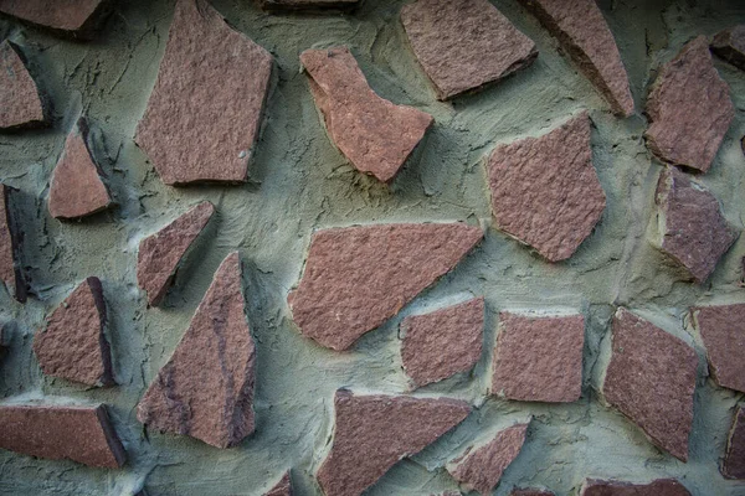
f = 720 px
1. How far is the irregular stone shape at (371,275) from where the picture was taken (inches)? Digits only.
35.5
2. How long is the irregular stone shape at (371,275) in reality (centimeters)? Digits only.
25.0
